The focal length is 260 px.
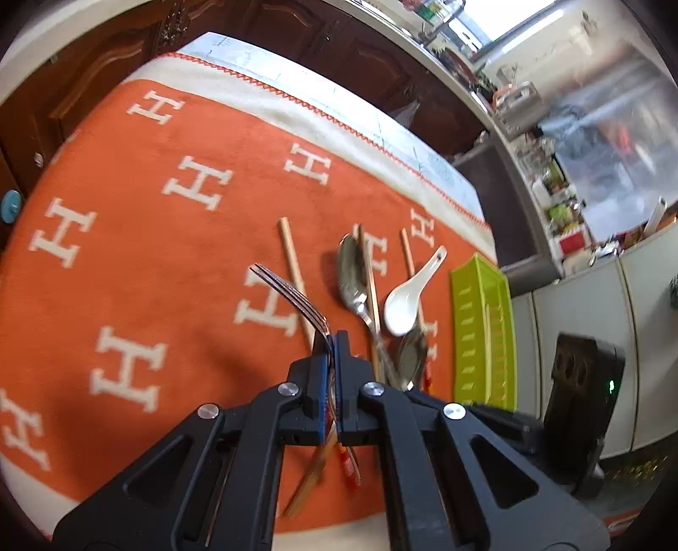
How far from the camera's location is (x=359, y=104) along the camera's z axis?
38.3 cm

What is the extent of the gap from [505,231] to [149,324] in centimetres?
96.4

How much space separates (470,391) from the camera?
9.69 inches

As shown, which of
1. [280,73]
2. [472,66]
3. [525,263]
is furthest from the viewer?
[472,66]

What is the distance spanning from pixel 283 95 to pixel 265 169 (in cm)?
13.7

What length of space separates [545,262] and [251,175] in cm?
82.4

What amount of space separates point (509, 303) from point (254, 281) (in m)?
0.374

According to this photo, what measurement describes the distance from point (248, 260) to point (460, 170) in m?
1.093

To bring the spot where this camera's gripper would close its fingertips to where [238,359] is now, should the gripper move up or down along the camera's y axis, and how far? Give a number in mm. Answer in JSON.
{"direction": "down", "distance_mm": 27}

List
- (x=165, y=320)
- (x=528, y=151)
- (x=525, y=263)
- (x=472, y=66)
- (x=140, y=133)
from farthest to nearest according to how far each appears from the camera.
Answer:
1. (x=472, y=66)
2. (x=528, y=151)
3. (x=525, y=263)
4. (x=140, y=133)
5. (x=165, y=320)

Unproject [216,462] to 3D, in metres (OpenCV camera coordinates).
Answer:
(-0.034, 0.057, 0.054)

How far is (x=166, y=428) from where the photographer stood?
11.4 centimetres

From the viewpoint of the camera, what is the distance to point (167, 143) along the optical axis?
0.572 feet

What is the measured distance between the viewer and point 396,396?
7.5 centimetres

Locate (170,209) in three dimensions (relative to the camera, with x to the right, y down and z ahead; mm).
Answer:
(-119, -42, 163)

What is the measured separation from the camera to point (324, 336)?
0.365 ft

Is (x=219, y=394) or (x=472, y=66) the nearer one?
(x=219, y=394)

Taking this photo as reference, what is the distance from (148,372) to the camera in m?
0.122

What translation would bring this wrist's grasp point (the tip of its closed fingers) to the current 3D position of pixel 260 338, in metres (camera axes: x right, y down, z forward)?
(-0.050, 0.015, 0.042)

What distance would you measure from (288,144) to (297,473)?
0.299 m

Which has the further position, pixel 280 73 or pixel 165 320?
pixel 280 73

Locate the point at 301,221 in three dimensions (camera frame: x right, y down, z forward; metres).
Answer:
(-0.027, -0.040, 0.226)

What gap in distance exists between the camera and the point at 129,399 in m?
0.107

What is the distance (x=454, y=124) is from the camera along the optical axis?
0.885m

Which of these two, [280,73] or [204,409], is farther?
[280,73]

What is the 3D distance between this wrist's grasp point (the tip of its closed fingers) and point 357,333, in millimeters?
94

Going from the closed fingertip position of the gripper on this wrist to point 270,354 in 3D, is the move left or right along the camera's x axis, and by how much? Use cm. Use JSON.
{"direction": "left", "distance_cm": 4.3}
